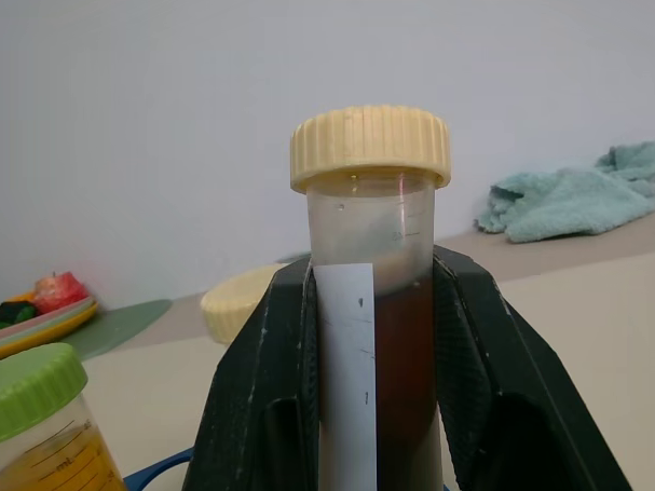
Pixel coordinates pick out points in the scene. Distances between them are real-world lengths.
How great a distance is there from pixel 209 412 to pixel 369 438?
0.103ft

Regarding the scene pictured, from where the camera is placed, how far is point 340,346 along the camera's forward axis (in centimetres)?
7.9

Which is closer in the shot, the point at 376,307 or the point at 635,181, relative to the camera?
the point at 376,307

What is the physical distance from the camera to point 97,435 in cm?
13.1

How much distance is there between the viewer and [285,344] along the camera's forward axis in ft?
0.213

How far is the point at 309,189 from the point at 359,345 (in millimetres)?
32

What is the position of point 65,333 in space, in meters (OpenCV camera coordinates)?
(-0.400, 0.135, 0.645)

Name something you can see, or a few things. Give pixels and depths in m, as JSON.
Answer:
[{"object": "cap", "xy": [371, 147], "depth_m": 0.075}]

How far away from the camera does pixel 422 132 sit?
0.257 ft

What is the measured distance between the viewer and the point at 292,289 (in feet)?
0.251

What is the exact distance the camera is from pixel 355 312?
7.8 cm

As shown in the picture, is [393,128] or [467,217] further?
[467,217]

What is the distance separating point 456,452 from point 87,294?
0.754 m

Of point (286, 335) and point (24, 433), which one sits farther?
point (24, 433)

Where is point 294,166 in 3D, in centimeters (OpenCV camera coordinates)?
(-0.7, -1.6, 8.5)

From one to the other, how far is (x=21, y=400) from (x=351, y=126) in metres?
0.112

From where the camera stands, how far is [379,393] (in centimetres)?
7.7

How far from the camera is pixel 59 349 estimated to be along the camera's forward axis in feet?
0.404
